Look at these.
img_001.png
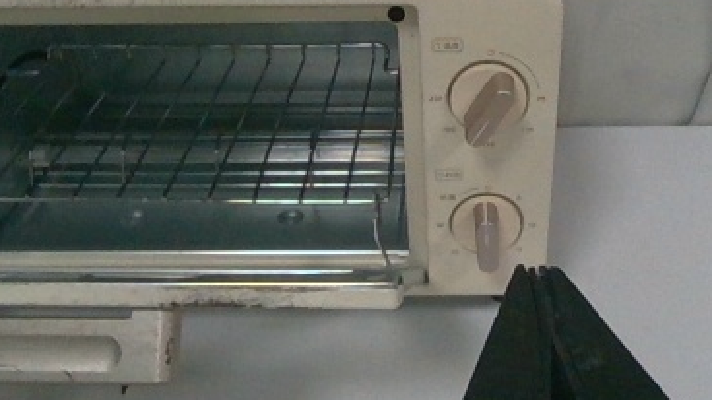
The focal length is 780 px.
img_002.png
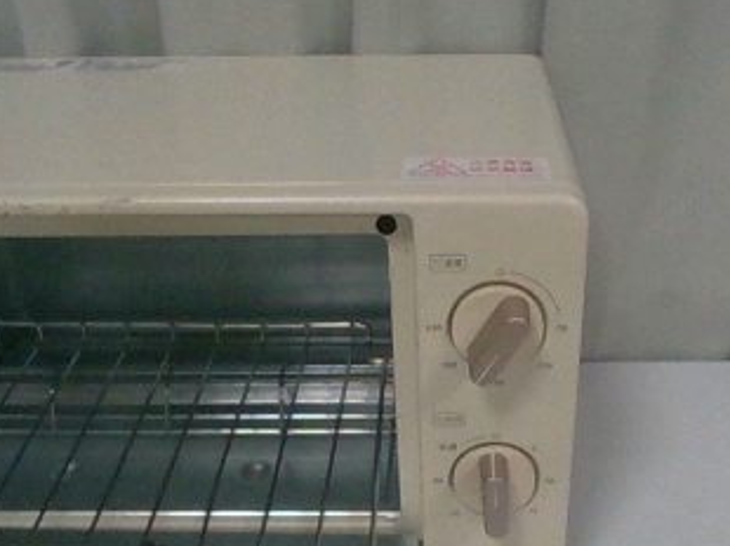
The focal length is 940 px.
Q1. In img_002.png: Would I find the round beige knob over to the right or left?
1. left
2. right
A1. 2

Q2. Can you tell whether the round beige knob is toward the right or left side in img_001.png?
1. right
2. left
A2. 1

